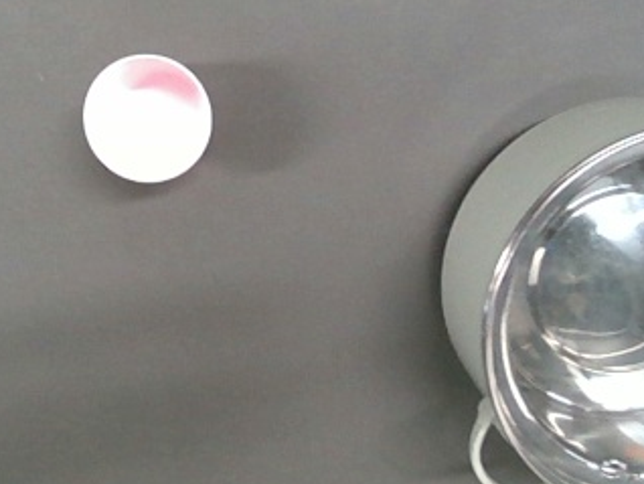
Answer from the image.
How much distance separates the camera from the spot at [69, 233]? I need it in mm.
564
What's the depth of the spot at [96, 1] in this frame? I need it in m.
0.525
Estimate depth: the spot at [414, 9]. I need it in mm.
540
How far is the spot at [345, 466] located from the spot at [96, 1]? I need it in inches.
15.6
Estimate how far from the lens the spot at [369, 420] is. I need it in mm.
616
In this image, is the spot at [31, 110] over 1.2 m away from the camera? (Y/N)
N.
